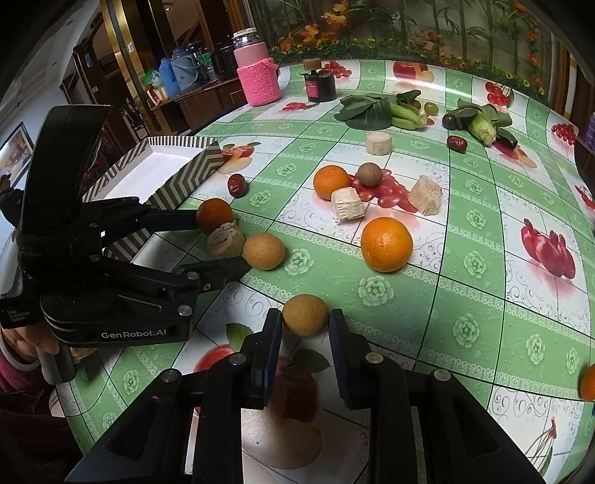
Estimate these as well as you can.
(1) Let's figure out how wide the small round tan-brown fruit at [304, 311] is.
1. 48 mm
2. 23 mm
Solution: 2
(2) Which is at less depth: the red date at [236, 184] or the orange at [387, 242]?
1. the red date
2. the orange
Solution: 2
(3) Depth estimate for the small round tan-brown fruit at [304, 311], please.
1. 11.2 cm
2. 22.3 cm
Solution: 1
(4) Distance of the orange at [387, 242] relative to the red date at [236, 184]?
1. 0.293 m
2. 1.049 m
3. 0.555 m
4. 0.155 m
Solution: 4
